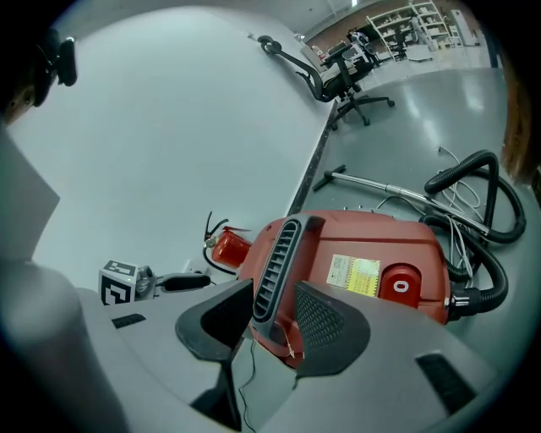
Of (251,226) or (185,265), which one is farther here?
(251,226)

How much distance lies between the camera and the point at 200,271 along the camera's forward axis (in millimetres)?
478

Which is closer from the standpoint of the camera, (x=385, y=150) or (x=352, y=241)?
(x=352, y=241)

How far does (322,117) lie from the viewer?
44.87 inches

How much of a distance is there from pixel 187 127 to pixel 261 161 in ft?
1.340

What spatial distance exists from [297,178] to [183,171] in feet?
2.200

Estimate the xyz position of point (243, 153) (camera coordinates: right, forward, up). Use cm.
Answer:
(-15.3, 61.1, 32.5)

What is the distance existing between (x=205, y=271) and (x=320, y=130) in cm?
146.1

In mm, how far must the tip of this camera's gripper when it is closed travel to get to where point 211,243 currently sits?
383

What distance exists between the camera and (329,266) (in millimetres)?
120

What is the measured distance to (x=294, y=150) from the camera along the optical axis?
84.3 cm

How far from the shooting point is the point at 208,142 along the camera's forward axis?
49.7 cm

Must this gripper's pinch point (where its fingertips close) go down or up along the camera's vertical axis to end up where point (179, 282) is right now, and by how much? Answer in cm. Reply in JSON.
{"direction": "down", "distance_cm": 8.2}

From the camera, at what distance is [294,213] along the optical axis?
817 millimetres

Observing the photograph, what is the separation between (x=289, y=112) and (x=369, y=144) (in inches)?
25.36

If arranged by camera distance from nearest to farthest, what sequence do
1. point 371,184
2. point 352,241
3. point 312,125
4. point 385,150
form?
1. point 352,241
2. point 371,184
3. point 385,150
4. point 312,125

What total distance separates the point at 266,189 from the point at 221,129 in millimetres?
386

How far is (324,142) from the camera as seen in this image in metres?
1.084

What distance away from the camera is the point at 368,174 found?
0.626 m

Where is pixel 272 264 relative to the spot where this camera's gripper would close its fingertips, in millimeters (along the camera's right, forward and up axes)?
(6, 19, 4)

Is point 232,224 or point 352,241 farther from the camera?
point 232,224

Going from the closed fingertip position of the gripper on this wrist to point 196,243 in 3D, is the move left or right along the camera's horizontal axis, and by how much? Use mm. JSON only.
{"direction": "left", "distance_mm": 312}

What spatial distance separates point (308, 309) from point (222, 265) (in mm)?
510

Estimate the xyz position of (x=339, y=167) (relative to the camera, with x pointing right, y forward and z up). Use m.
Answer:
(0.439, 0.765, 0.329)

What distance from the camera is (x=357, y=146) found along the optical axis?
803 mm

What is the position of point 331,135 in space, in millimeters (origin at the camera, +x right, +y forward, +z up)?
(608, 1136, 842)

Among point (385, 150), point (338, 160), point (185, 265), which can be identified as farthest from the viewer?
point (338, 160)
